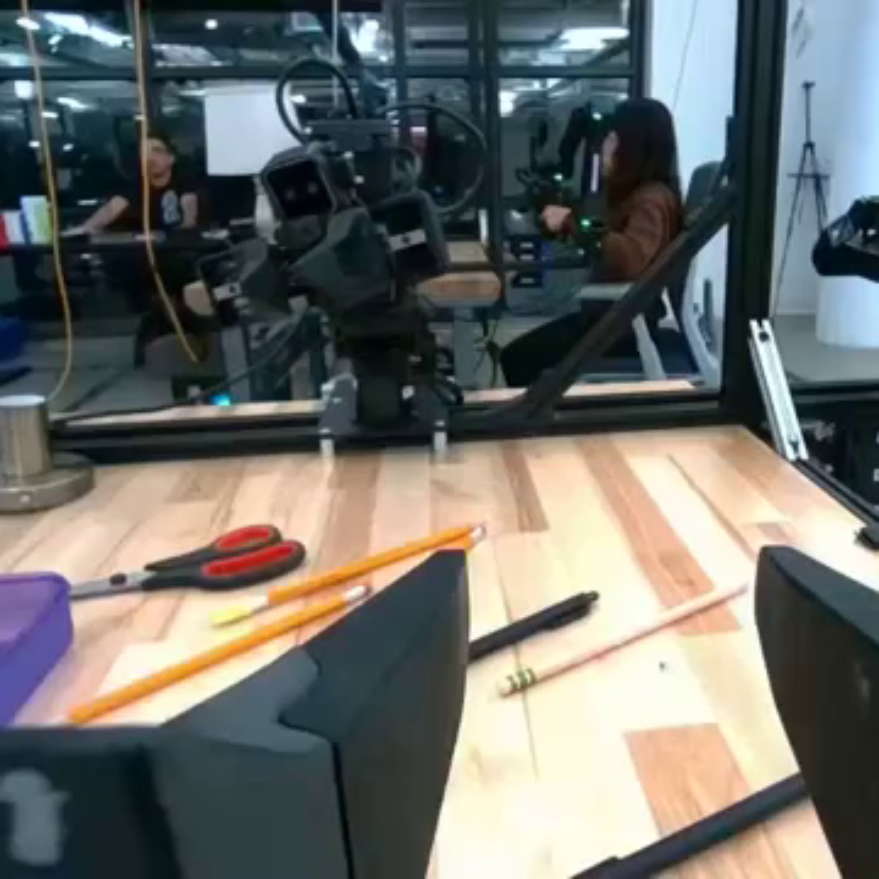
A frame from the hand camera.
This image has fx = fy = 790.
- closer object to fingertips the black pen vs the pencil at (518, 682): pencil
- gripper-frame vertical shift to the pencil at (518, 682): 20.1 cm down
